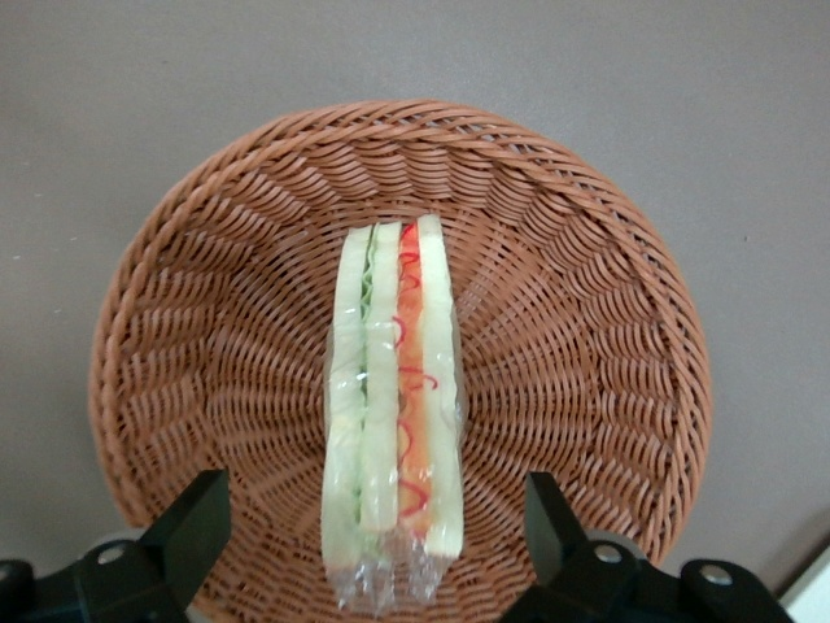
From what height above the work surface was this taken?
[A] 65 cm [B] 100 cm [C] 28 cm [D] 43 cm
C
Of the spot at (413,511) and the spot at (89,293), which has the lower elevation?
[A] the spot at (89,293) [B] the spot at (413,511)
A
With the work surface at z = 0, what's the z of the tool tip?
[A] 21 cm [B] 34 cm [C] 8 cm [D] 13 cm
D
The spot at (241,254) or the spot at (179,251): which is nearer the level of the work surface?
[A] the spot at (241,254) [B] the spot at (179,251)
A
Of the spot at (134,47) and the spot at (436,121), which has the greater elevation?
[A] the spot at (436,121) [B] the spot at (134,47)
A
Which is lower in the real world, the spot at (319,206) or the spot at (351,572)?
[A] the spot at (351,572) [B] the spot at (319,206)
B
